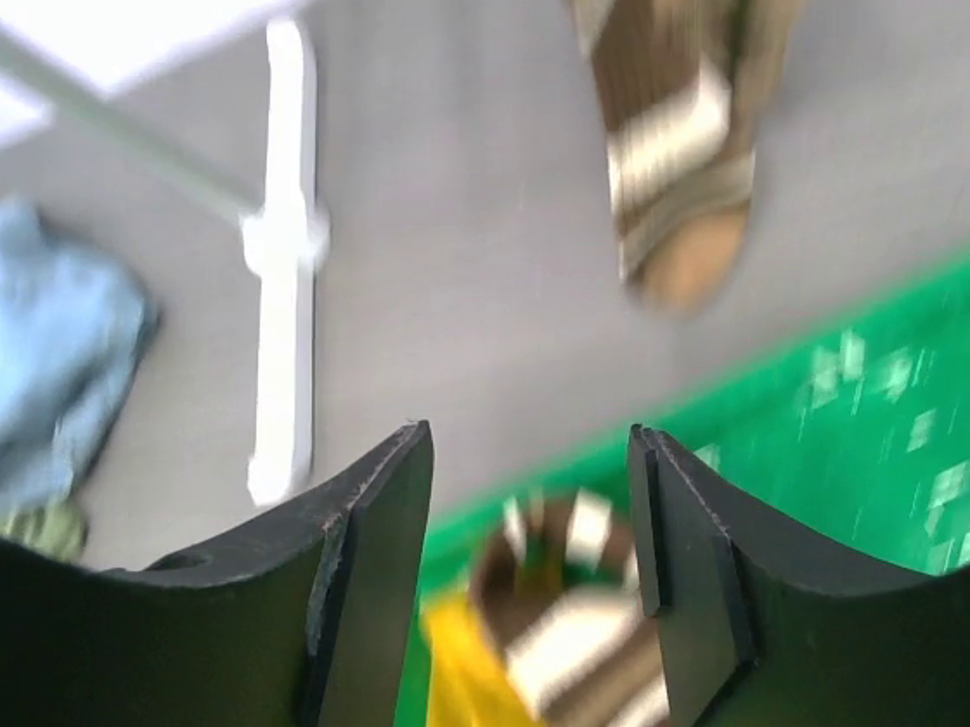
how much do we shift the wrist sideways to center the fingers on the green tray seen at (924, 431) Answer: Right 17.4 cm.
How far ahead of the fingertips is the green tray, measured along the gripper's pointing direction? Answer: Around 9.1 cm.
